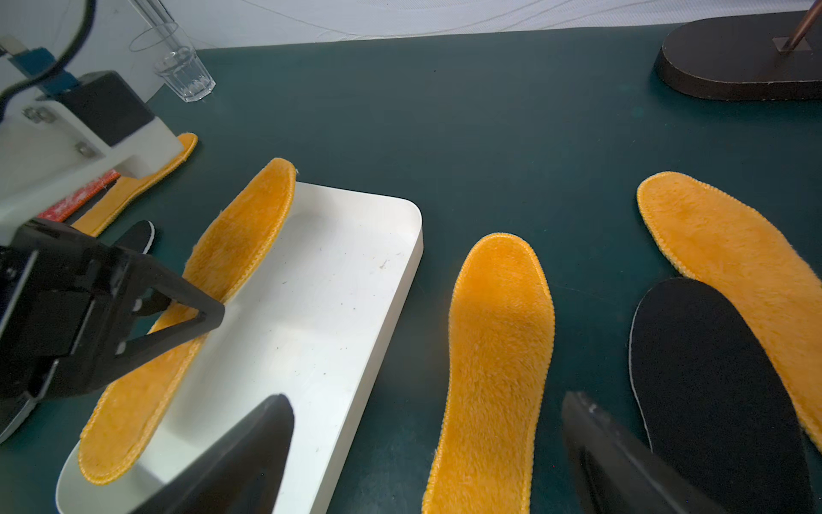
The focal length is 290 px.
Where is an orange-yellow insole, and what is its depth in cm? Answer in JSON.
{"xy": [501, 316], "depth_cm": 22.7}
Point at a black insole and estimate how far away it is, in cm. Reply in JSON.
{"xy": [709, 389], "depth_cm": 18.5}
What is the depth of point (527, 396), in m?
0.201
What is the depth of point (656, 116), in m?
0.316
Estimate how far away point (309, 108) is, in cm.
45.8
